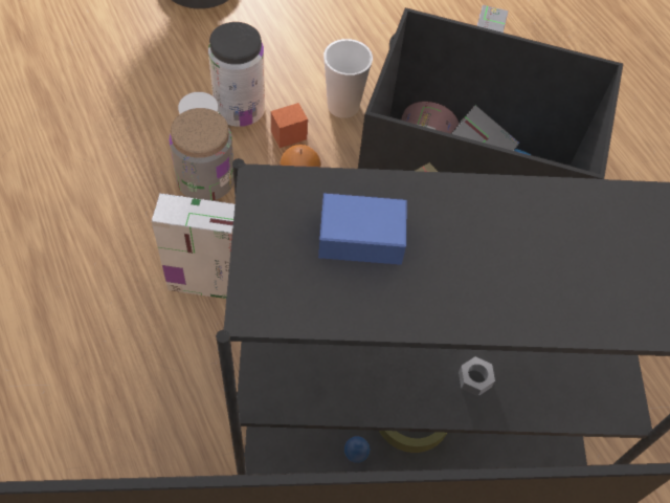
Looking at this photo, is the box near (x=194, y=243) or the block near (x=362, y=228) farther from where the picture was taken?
box
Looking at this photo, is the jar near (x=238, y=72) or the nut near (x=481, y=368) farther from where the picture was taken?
jar
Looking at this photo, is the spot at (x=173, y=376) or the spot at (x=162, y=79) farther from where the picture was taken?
spot at (x=162, y=79)
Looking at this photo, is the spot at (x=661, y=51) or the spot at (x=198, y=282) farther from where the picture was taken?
spot at (x=661, y=51)
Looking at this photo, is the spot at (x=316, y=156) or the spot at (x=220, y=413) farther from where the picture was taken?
spot at (x=316, y=156)
